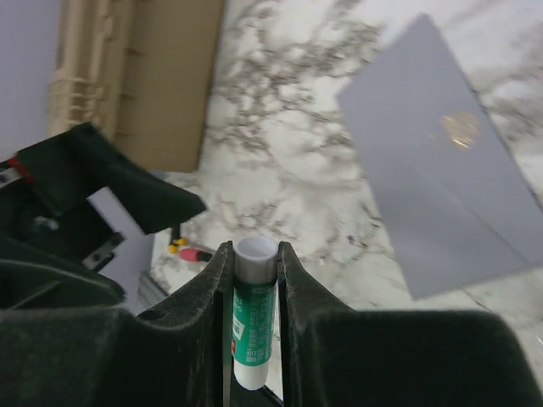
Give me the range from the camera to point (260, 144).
The camera is 18.1in from point (260, 144).
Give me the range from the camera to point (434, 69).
The camera is 10.8in from point (434, 69).
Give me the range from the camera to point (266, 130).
The camera is 17.7in from point (266, 130).
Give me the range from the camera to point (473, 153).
The camera is 9.7in from point (473, 153).
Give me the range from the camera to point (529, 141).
The camera is 8.8in from point (529, 141).
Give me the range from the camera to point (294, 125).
The camera is 16.0in from point (294, 125).
